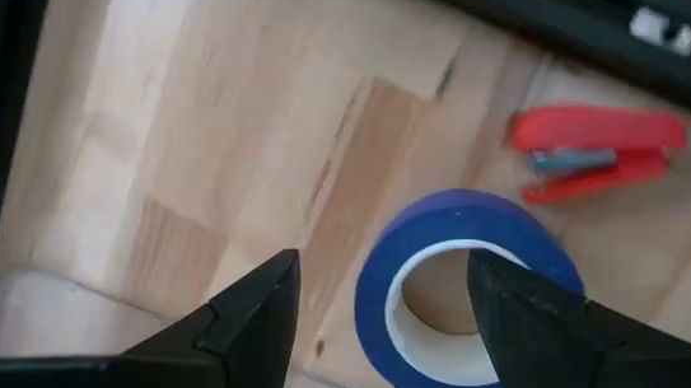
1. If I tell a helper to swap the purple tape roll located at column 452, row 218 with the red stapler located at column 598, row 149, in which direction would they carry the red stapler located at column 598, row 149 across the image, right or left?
Left.
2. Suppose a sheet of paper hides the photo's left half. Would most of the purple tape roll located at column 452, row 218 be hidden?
No.
